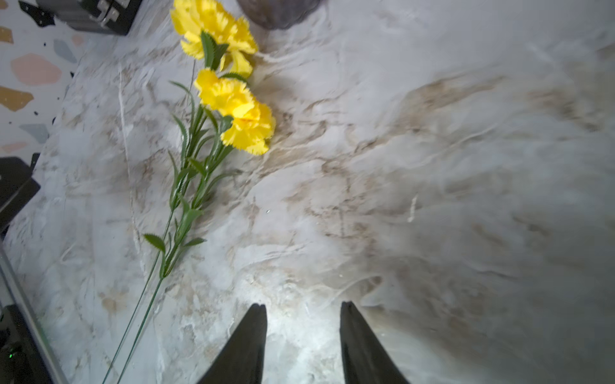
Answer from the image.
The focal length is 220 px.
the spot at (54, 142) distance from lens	0.390 metres
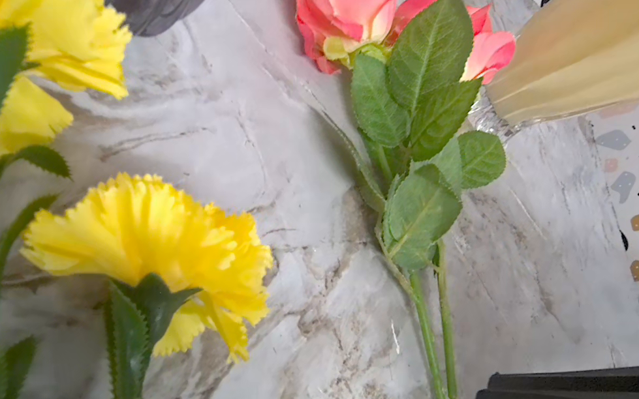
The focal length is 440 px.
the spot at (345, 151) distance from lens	0.263 metres
